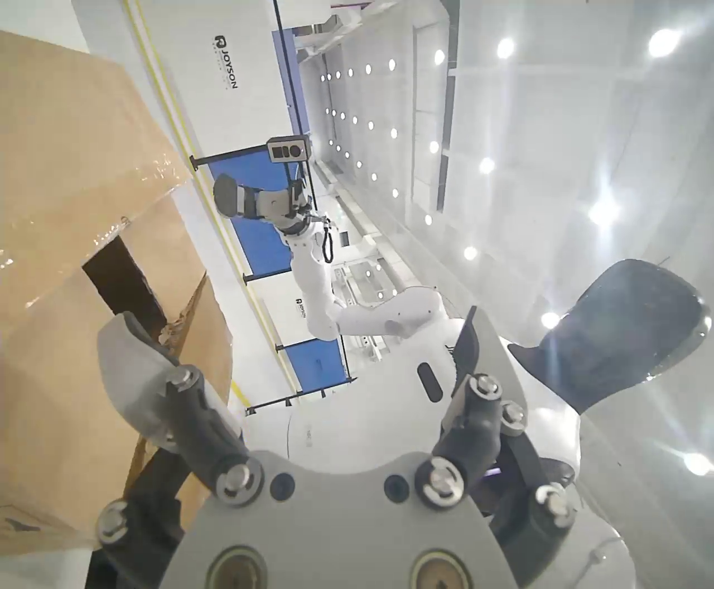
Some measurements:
Q1. What's the depth of pixel <170, 466> in this frame?
A1. 8 cm

Q2. What is the depth value of pixel <394, 101>?
A2. 575 cm

Q3. Is the gap between the camera and pixel <513, 309> smaller than 800 cm? Write 1 for yes and 0 for no.
A3. 1

Q4. Determine whether pixel <587, 145> is positioned farther from the camera than pixel <529, 122>. Write 1 for yes and 0 for no.
A4. 0

Q5. Which of these is closer to the viewer: pixel <111, 91> or pixel <115, 50>?
A5. Pixel <111, 91>

Q6. What's the straight distance from pixel <111, 91> over to pixel <529, 122>?
A6. 514 cm

Q7. Tell me the distance between pixel <513, 309> and pixel <587, 145>.
A7. 287 cm

